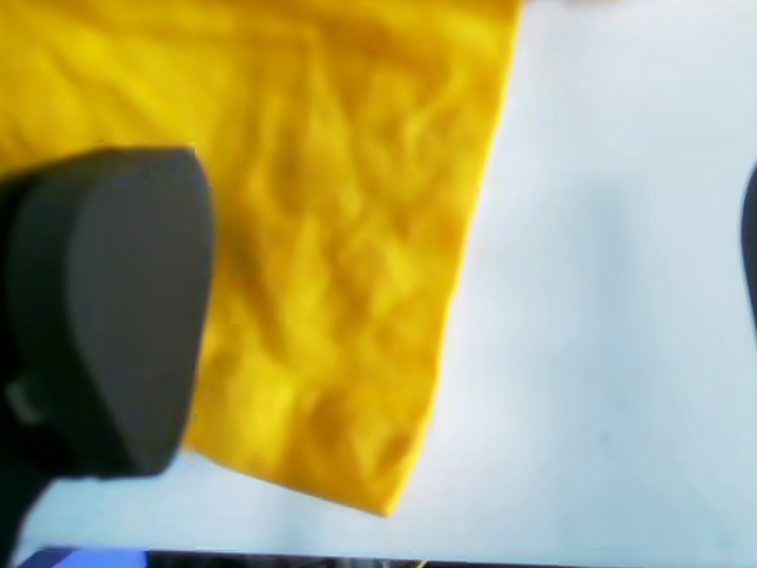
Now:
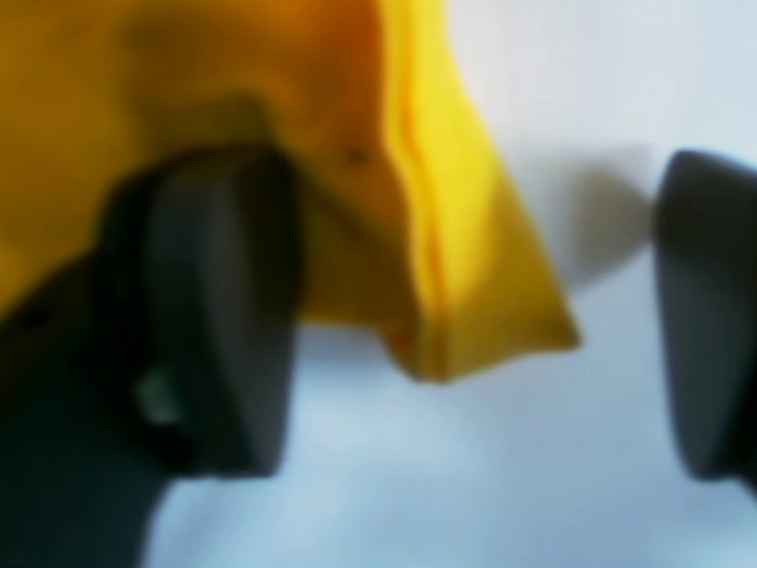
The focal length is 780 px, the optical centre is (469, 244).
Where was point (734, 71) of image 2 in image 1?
out of view
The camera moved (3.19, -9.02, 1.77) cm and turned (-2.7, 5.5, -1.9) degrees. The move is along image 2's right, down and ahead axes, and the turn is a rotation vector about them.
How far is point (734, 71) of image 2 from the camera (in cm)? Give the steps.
Match in image 1: out of view, so can't triangulate
Estimated depth ~ 11.6 cm
